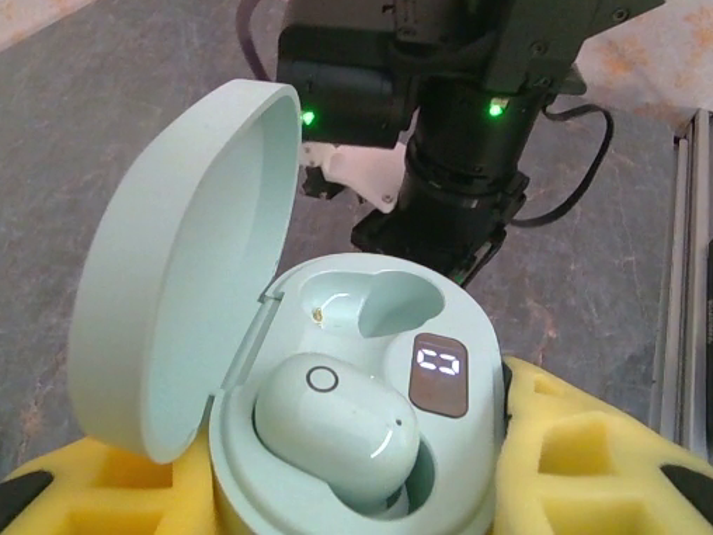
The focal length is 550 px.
[request] If the rounded lid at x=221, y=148 is pushed straight away from the whitish earbud at x=333, y=421, which way does the rounded lid slide in the image, right or left?
[reply] left
[request] From the camera, which is not to the left of the other, the rounded lid or the whitish earbud at x=333, y=421?
[reply] the whitish earbud
[request] If y grows downward from the top of the photo, does the rounded lid have a bigger y than the whitish earbud at x=333, y=421?
[reply] no
